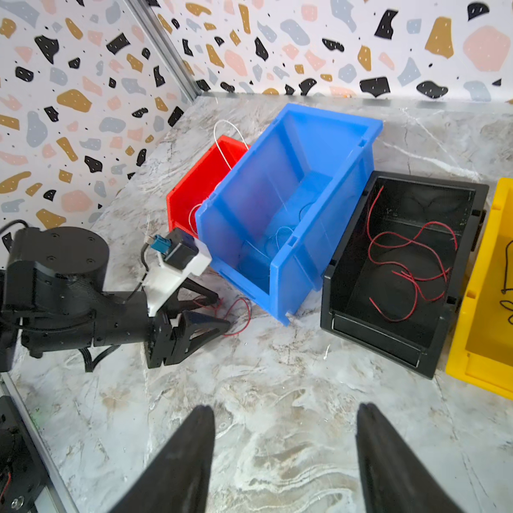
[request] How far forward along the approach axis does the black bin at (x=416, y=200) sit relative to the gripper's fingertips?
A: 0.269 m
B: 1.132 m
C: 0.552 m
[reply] A
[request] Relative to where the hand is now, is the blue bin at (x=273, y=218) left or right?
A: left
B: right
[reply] A
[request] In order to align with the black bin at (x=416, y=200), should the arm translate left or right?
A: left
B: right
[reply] B
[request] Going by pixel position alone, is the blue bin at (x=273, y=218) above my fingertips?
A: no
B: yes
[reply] B
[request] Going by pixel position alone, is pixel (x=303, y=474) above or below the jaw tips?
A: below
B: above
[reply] A
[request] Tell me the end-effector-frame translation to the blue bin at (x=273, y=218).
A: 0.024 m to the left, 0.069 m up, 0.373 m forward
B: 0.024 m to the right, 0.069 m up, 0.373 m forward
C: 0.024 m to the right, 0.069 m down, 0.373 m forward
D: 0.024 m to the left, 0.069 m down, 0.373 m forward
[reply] D
